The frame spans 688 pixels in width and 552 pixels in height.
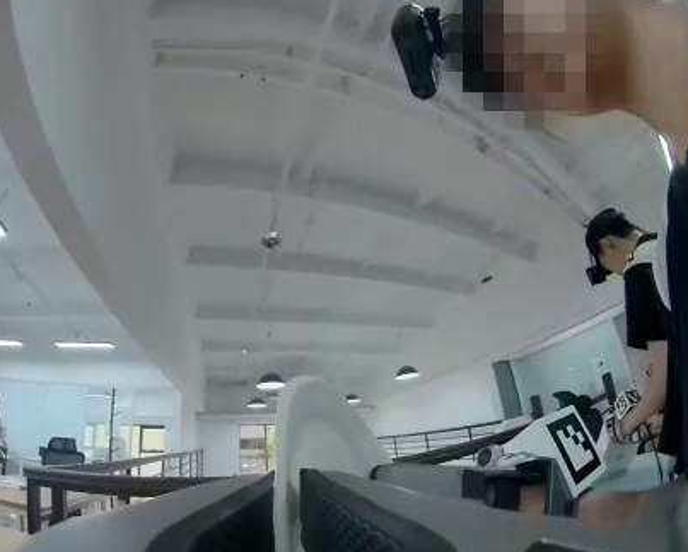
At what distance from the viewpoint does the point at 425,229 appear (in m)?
4.143

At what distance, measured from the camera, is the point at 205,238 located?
3.413 m

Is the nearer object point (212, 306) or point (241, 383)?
point (212, 306)

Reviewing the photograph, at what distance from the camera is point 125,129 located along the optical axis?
1.331 metres

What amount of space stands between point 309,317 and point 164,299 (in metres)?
3.197

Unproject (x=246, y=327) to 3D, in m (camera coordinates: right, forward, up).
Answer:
(-2.126, 5.341, -1.079)

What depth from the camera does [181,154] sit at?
93.31 inches

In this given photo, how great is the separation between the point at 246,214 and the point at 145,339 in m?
1.984

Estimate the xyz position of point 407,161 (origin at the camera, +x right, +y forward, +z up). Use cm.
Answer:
(73.4, 302.6, 131.9)

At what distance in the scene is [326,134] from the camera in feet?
8.566

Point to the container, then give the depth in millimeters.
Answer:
[320, 441], 132 millimeters

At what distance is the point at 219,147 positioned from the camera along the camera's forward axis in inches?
96.28

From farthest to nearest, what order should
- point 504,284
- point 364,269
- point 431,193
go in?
point 504,284 → point 364,269 → point 431,193

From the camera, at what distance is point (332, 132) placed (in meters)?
2.603

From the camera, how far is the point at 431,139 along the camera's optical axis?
110.16 inches

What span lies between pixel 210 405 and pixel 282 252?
18.554 ft

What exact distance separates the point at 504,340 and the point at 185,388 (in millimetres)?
6894

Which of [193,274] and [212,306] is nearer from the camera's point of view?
[193,274]
